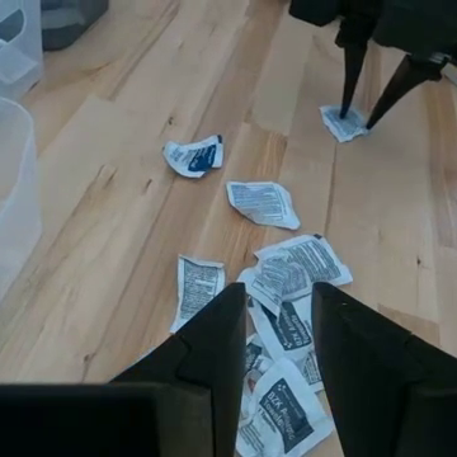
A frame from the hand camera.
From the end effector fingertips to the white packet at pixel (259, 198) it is 0.21 meters.
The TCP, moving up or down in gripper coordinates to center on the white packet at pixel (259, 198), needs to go 0.03 meters down.
